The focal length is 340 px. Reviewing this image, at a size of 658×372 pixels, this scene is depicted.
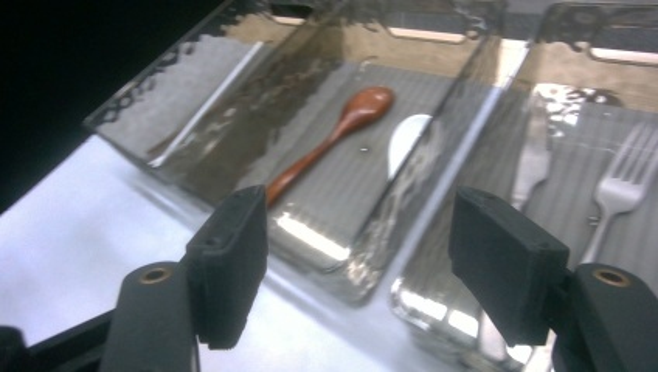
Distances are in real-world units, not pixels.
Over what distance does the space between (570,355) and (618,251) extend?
0.207m

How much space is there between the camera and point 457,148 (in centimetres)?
28.5

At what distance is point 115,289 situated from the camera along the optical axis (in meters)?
0.314

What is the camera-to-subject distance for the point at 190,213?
1.119ft

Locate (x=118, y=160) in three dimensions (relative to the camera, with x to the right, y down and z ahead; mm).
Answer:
(-267, -33, 427)

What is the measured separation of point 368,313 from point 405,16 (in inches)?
11.00

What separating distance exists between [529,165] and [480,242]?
0.219 metres

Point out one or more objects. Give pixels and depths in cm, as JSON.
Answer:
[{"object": "silver fork", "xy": [621, 189], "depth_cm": 23.3}]

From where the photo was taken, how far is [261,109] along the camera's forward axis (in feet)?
1.039

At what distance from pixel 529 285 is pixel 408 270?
10.5 centimetres

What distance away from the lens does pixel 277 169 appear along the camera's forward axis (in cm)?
33.7

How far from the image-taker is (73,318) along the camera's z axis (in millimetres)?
308

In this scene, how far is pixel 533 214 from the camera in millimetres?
242

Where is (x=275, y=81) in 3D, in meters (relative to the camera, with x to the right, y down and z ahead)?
(-0.051, -0.101, 0.326)

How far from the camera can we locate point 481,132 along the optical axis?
20.0 cm

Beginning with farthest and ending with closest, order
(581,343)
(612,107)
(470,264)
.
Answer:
(612,107) > (470,264) > (581,343)

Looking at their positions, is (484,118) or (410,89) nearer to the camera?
(484,118)

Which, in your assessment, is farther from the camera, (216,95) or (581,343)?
(216,95)
